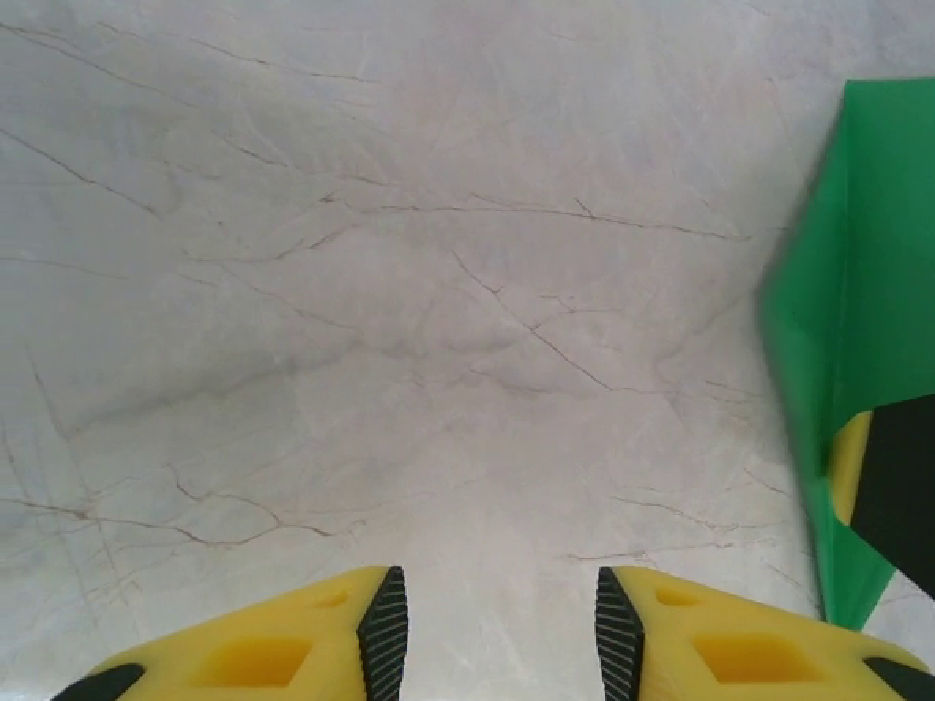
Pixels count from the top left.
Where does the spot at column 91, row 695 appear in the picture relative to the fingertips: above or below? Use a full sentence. In the picture, the spot at column 91, row 695 is below the fingertips.
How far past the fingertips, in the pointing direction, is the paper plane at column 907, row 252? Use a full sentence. The forward offset of the paper plane at column 907, row 252 from the gripper's fingertips along the approach axis is 142 millimetres.
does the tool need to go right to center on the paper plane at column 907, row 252 yes
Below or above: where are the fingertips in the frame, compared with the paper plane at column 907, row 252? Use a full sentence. The fingertips appear below the paper plane at column 907, row 252 in the frame.
